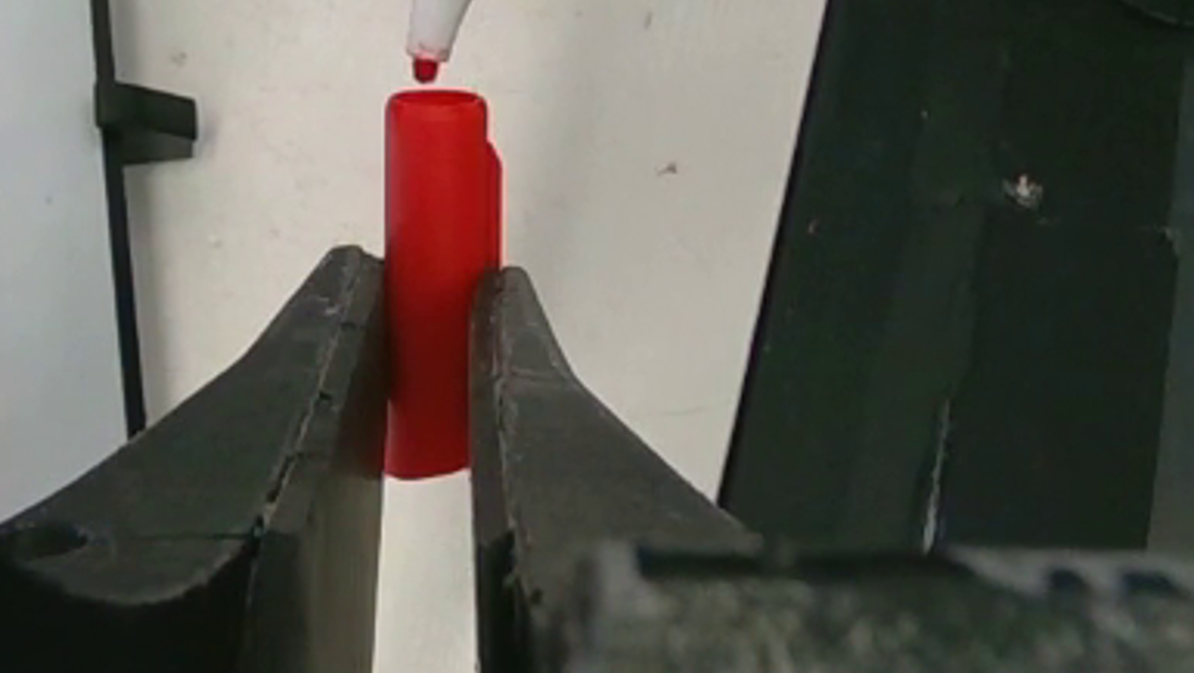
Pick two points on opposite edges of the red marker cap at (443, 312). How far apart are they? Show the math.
True size ≈ 4.1 cm
Edge pixels: (443, 88), (443, 476)
Size in pixels = 476 - 88 = 388 px
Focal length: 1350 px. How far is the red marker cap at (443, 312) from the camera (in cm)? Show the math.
Distance = focal length × true size / size in pixels = 1350 × 4.1 / 388 = 14.3 cm
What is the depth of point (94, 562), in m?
0.070
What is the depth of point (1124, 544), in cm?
40.9
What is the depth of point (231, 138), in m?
0.405
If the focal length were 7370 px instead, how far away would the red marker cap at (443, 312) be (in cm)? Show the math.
Distance = focal length × true size / size in pixels = 7370 × 4.1 / 388 = 77.9 cm
